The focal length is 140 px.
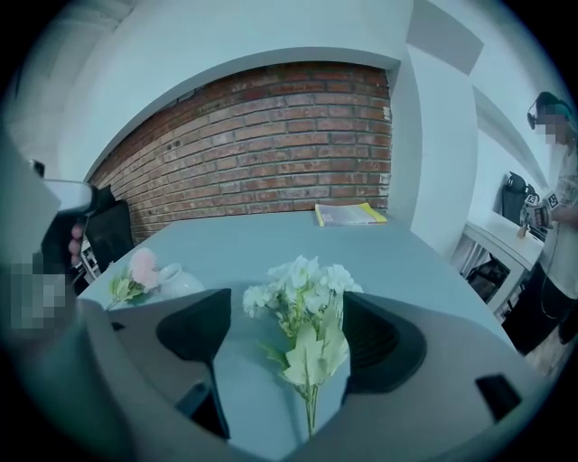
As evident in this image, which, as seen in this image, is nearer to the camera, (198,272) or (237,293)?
(237,293)

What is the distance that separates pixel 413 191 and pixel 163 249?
1005 millimetres

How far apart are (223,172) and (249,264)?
50.5 centimetres

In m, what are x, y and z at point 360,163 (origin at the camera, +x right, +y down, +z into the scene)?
(0.330, -0.281, 0.539)

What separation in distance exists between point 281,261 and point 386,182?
0.615 meters

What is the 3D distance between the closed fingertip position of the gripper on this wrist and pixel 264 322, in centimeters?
13.9

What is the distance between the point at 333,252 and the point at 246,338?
0.905 ft

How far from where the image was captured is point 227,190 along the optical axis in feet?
2.128

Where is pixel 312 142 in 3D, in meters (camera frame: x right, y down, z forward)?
(0.106, -0.360, 0.525)

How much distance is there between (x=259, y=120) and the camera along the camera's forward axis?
50.0cm

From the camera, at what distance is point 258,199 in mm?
655

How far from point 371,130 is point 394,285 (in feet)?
2.023

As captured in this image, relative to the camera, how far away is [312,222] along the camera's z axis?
0.526m

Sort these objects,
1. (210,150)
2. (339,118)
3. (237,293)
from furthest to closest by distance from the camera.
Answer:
(210,150)
(339,118)
(237,293)

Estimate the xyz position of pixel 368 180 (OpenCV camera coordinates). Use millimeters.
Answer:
(382, -212, 566)

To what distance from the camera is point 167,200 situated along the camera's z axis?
700 mm

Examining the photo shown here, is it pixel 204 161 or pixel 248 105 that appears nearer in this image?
pixel 248 105

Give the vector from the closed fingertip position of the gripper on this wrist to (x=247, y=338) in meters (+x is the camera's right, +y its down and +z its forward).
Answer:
(-0.053, 0.120, 0.063)

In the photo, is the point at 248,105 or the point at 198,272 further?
the point at 248,105

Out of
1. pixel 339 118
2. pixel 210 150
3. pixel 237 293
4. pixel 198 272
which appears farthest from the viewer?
pixel 210 150

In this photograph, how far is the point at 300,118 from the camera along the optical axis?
1.596 feet

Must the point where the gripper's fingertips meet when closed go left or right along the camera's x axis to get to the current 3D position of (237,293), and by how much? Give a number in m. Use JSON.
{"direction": "left", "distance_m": 0.093}

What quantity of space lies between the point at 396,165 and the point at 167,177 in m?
1.212

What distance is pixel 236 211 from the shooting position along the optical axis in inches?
27.22

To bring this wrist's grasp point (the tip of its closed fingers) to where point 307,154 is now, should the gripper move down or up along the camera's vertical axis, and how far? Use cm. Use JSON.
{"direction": "up", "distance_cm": 36.4}

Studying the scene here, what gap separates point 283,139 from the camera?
53.1 cm

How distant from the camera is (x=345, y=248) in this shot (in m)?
0.350
